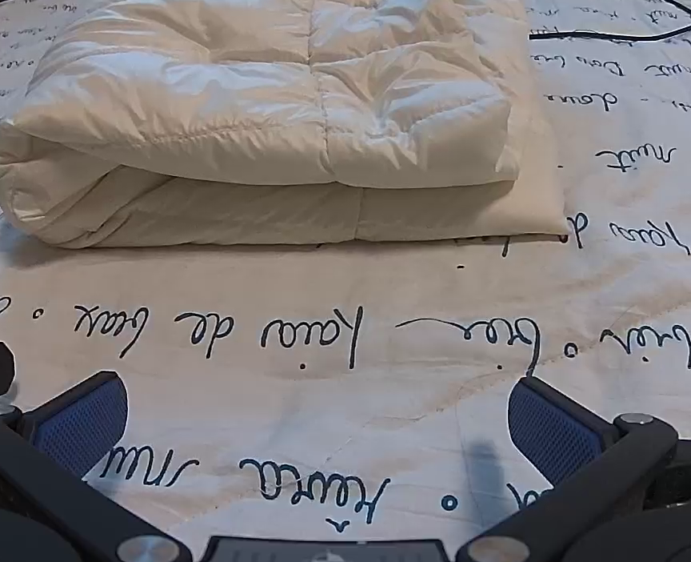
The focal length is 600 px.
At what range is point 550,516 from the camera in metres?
0.066

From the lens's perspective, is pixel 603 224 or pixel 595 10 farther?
pixel 595 10

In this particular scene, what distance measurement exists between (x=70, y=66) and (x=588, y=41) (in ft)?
1.232

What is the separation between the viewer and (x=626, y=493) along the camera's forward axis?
7.0 centimetres

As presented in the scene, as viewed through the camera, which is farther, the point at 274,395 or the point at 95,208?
the point at 95,208

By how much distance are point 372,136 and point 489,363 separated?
3.74 inches

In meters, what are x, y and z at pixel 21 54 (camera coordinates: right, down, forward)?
(-0.342, -0.234, 0.531)

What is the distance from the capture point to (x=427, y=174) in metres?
0.219

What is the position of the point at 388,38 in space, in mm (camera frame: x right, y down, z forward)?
(20, -108, 252)

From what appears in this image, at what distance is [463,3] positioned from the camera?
12.14 inches

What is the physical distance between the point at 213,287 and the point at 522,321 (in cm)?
12.1

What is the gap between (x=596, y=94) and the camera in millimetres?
337

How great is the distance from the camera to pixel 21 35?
1.994 feet

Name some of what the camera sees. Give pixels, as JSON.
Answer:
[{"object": "black cable", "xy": [626, 38]}]

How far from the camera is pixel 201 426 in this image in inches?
7.35

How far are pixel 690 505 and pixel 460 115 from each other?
0.178m

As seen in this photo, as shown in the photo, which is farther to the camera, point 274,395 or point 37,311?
point 37,311

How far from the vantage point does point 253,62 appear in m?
0.253
